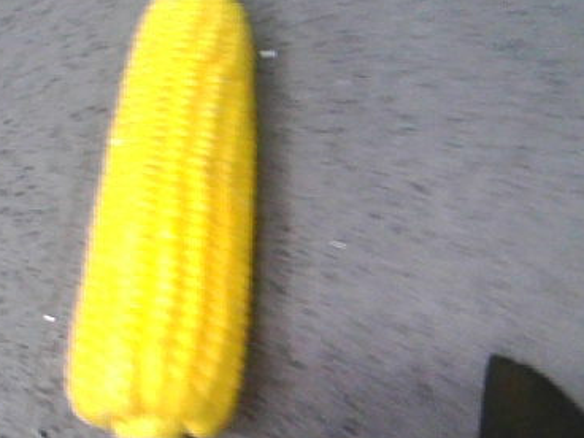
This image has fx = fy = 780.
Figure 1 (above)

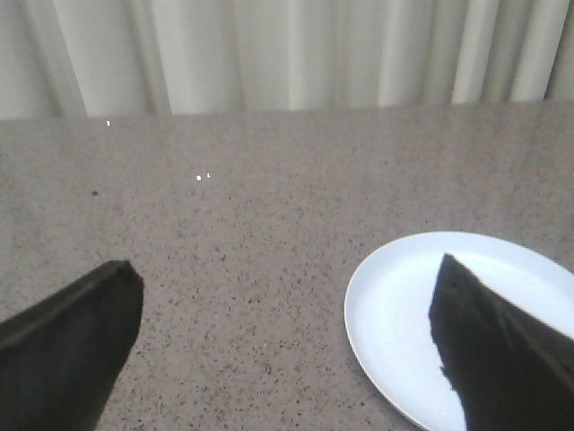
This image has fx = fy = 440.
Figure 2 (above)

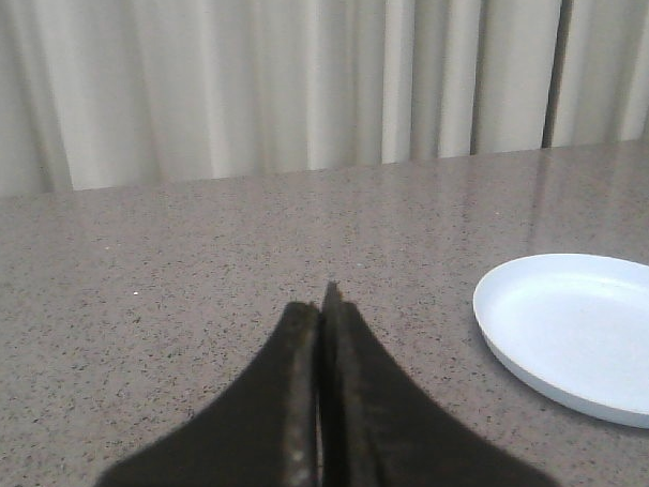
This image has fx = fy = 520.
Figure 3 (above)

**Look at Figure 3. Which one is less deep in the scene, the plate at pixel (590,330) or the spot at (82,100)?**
The plate at pixel (590,330) is closer.

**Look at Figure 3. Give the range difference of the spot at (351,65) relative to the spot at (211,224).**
By about 0.125 metres.

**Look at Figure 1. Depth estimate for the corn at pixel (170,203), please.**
Approximately 0.230 metres.

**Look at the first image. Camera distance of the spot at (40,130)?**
Maybe 0.297 metres.

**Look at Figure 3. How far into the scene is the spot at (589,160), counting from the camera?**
It's about 0.732 metres away.

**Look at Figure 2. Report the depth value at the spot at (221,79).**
I'd say 0.651 metres.

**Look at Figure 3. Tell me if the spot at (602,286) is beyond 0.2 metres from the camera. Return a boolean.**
true

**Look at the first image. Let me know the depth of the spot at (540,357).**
I'd estimate 0.259 metres.

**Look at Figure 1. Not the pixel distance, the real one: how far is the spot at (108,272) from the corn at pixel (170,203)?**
They're about 0.027 metres apart.

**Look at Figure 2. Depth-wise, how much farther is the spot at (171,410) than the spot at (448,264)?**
It's 0.186 metres deeper.

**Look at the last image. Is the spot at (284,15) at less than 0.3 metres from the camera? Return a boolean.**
false

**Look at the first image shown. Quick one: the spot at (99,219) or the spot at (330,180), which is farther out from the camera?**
The farther one is the spot at (330,180).

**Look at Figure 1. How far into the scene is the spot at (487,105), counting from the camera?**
Approximately 0.303 metres.

